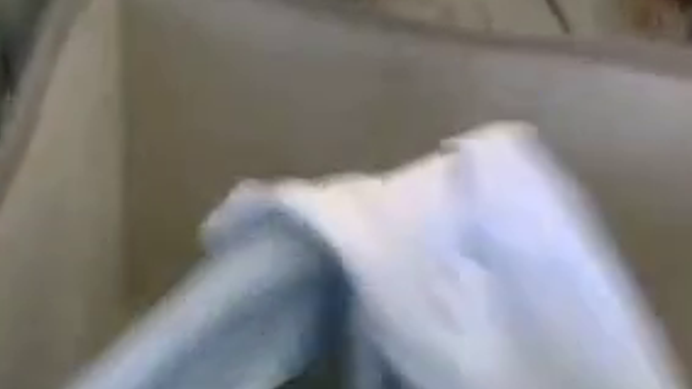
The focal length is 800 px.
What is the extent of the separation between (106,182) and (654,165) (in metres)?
0.219

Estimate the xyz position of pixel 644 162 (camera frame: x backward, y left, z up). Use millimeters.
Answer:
(-326, -128, 14)

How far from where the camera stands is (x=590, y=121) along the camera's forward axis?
0.315 meters

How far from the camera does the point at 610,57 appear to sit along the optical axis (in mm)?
304

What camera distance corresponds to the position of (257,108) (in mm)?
311

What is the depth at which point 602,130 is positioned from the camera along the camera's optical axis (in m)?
0.318

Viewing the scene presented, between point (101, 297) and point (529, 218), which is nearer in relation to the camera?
point (529, 218)

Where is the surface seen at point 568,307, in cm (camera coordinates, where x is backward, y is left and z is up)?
(-16.8, -4.9, -2.5)

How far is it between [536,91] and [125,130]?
0.516 ft

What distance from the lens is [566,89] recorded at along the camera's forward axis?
12.14 inches

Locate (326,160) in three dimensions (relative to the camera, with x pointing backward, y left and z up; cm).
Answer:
(-32.5, 0.6, 1.3)

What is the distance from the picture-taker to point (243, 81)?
0.305 m

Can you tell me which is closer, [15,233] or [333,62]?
[15,233]

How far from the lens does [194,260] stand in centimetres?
35.0

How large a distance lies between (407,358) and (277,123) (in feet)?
0.556

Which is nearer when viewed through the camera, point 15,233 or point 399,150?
point 15,233

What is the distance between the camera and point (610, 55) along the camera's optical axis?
30.4 cm

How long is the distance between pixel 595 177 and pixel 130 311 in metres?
0.210

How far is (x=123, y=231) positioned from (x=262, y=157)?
0.065 meters

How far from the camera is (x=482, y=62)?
11.87 inches

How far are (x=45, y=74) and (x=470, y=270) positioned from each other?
0.434 feet
